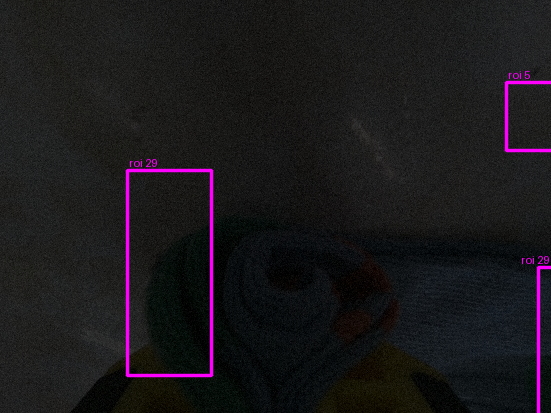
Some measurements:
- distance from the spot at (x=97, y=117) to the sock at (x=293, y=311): 5.5 centimeters.
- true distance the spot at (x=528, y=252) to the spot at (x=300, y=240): 6.7 centimeters.
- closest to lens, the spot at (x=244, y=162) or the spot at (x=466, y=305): The spot at (x=244, y=162).
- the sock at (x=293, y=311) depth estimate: 6.4 centimeters.
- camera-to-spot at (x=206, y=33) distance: 6.0 centimeters.
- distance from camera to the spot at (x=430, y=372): 6.3 centimeters.
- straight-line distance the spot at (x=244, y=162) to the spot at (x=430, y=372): 5.6 centimeters.
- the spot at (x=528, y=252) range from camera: 9.4 centimeters.
